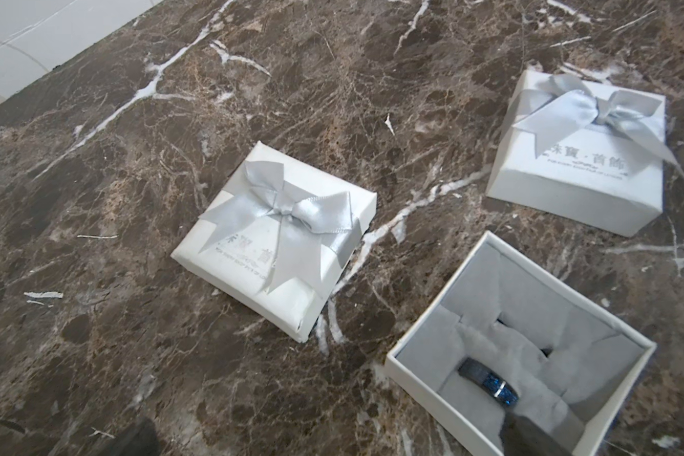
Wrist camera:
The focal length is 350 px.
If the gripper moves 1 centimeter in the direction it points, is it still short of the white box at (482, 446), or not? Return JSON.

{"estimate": true}

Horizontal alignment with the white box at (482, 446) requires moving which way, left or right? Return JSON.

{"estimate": "right"}

